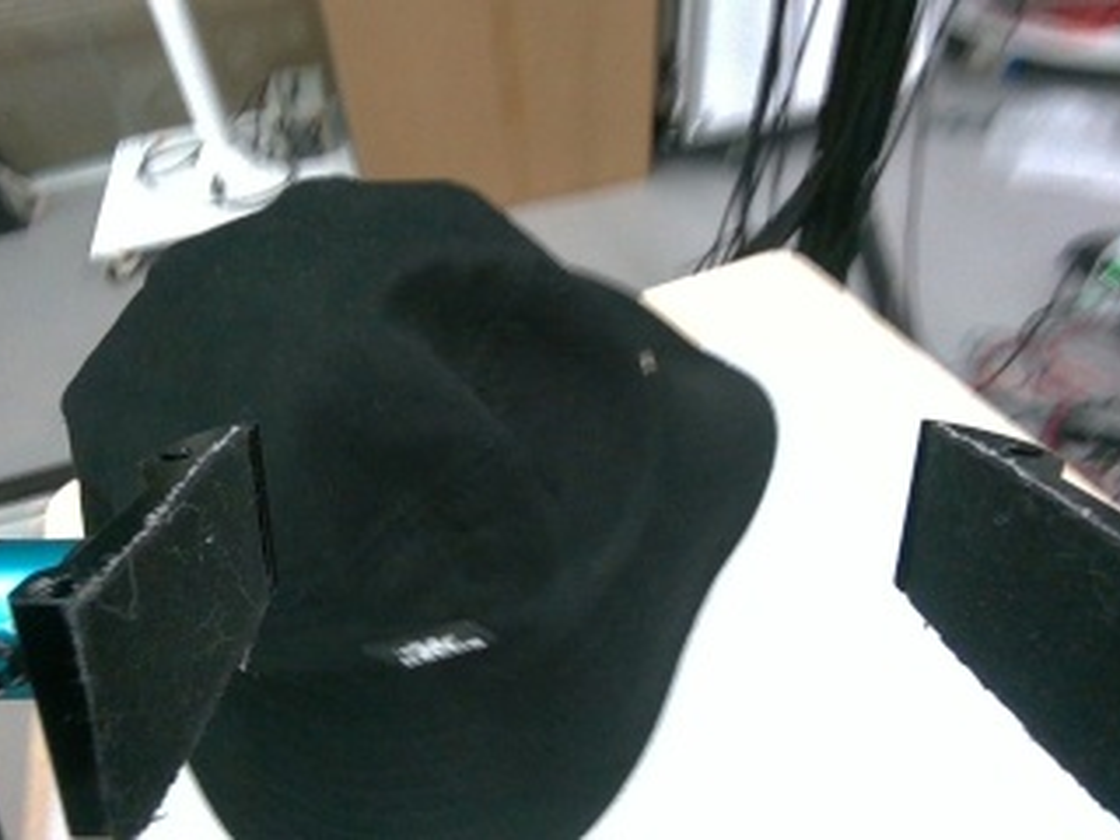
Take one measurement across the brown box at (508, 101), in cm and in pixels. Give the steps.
Real size ~ 74.1 cm
Endpoints: (344, 101), (652, 101)
Size in pixels = 652 - 344 = 308 px
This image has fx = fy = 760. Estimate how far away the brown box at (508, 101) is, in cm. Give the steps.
Distance from the camera = focal length * real size / size in pixels = 760 * 74.1 / 308 = 182.8 cm
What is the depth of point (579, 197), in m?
1.982
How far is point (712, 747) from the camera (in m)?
0.341
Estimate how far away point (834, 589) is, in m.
0.391
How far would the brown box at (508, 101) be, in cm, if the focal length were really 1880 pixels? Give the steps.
Distance from the camera = focal length * real size / size in pixels = 1880 * 74.1 / 308 = 452.3 cm
